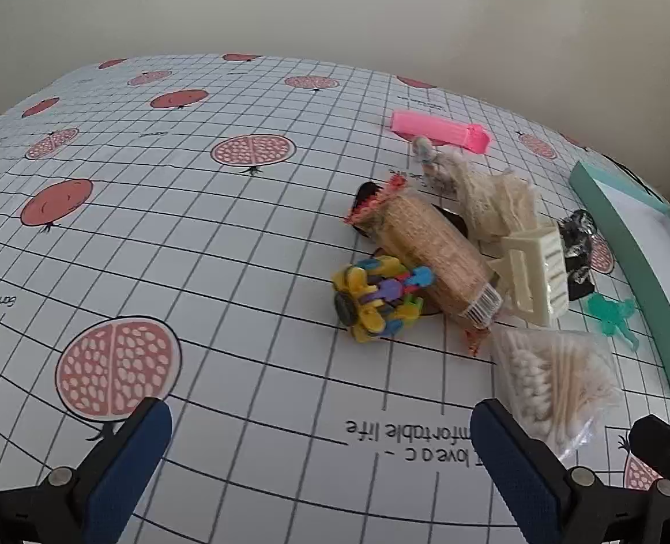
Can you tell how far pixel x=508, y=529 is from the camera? 4.5 in
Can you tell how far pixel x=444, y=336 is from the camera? 7.2 in
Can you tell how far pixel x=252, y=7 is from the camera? 19.5 in
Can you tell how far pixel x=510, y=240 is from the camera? 7.2 in
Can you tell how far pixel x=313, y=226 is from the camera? 9.0 in
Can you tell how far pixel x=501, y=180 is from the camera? 8.9 in
